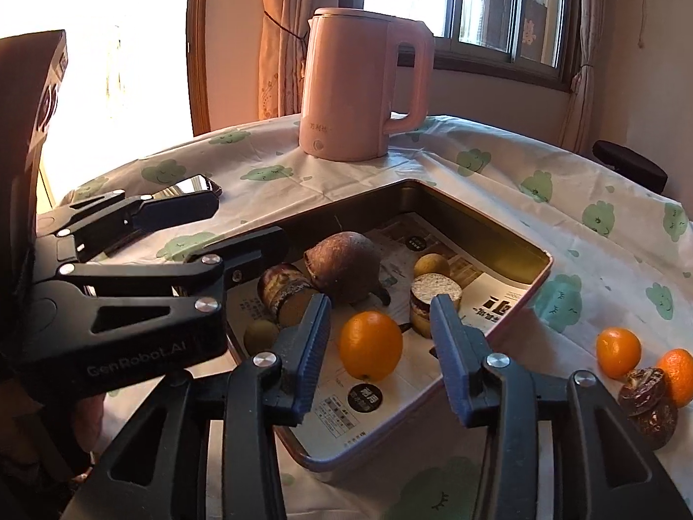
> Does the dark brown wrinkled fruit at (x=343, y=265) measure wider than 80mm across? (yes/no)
No
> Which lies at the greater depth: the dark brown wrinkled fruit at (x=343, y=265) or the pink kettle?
The pink kettle
